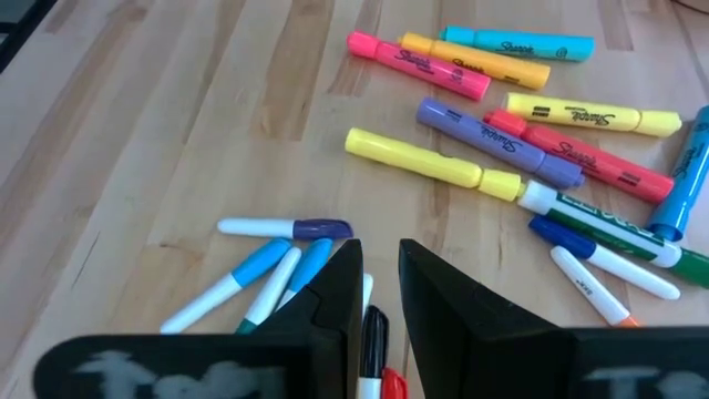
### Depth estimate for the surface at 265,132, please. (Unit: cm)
Approximately 27.5 centimetres.

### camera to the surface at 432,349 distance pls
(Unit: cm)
Approximately 7.9 centimetres.

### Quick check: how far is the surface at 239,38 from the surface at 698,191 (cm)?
Approximately 36.1 centimetres.

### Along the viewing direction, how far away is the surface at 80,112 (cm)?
Approximately 28.8 centimetres.

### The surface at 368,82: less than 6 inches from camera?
Nope.

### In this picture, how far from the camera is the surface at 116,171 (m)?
Approximately 0.263 metres.

